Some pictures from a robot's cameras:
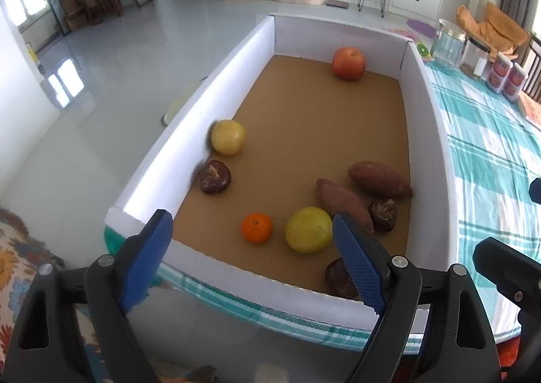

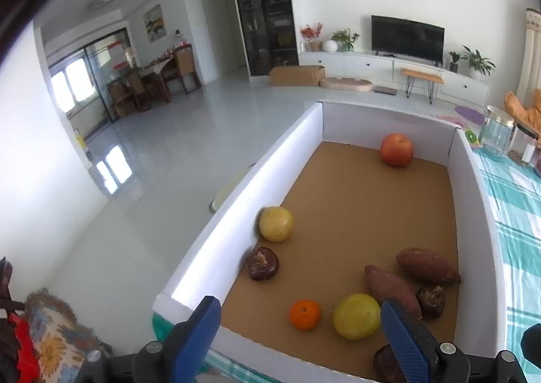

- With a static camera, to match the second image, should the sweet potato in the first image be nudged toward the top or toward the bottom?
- toward the bottom
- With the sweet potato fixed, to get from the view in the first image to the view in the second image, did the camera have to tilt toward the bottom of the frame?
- no
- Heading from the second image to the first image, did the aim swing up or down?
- down
